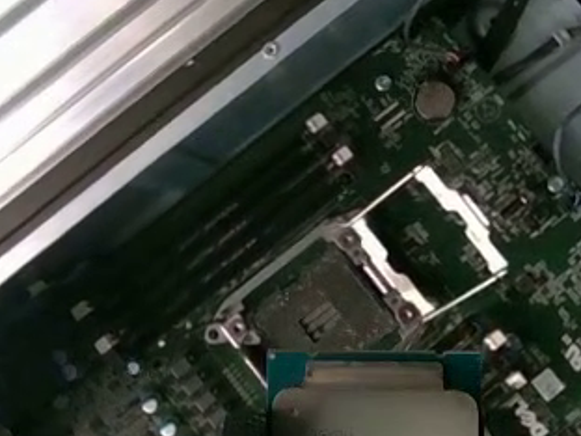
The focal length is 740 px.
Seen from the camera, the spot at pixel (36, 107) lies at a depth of 16.2in.
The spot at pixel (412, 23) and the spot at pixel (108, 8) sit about 6.7in from each other.
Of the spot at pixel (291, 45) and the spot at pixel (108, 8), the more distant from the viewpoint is the spot at pixel (108, 8).
